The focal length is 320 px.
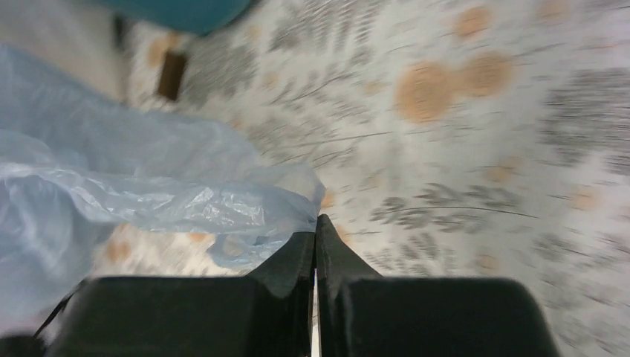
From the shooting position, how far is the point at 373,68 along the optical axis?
10.28 inches

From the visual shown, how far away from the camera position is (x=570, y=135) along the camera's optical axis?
0.633 feet

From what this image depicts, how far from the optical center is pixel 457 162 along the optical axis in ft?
0.746

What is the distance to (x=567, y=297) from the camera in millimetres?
194

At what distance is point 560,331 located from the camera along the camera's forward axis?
196mm

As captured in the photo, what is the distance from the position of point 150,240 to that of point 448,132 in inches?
15.68

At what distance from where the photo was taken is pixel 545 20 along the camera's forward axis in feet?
0.654

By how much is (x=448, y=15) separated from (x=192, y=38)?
0.971 ft

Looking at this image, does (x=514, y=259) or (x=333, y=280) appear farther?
(x=514, y=259)

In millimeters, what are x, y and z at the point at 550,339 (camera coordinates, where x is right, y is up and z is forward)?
(22, -15, 30)

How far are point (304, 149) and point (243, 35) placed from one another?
149 mm

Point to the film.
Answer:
(148, 186)

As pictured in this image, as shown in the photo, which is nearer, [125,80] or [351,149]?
[351,149]

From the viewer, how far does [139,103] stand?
450 millimetres

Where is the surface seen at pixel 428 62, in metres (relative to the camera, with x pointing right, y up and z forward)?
(0.082, 0.089, 0.238)

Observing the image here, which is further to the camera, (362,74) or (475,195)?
(362,74)

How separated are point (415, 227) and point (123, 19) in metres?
0.510

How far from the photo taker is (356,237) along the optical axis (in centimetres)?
26.9
